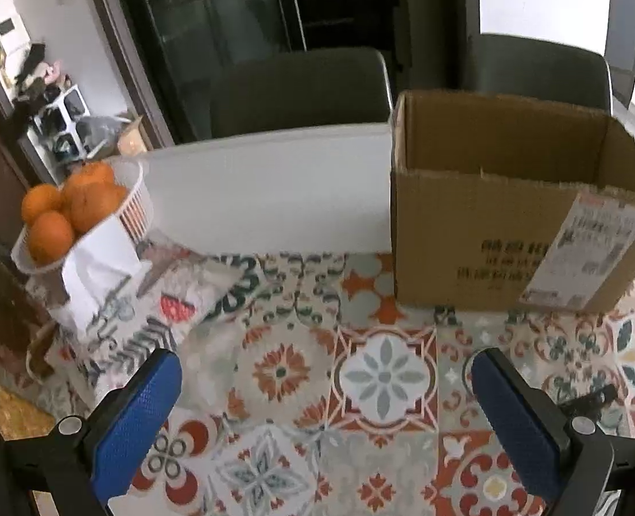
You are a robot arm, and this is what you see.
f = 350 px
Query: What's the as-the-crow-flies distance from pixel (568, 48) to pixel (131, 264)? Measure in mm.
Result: 910 mm.
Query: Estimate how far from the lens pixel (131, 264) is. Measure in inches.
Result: 12.4 in.
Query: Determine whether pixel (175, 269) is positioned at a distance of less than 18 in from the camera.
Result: Yes.
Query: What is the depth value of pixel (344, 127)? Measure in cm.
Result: 58.5 cm.
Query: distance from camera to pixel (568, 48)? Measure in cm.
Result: 53.7 cm.
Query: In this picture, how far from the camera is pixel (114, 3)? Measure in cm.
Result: 108.2 cm.
